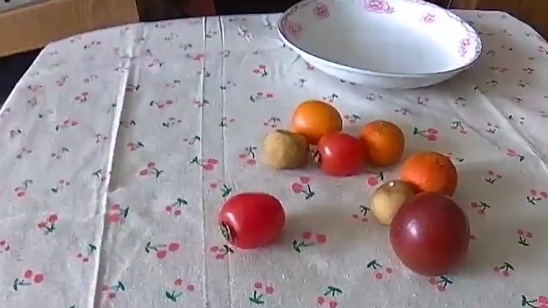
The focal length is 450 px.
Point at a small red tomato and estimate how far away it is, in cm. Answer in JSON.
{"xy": [250, 218], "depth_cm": 22.6}
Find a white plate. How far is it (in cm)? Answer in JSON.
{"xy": [366, 37], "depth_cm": 41.0}
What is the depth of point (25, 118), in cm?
33.9
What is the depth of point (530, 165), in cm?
28.1
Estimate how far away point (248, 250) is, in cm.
24.0
